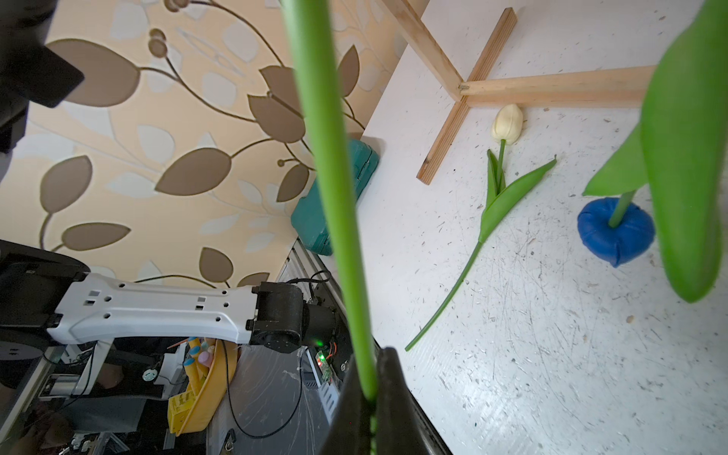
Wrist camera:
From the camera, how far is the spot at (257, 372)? approx. 62.9 centimeters
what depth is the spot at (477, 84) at approx. 34.7 centimeters
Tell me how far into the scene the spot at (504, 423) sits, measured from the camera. approx. 23.6 centimeters
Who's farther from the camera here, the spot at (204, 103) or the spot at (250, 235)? the spot at (250, 235)
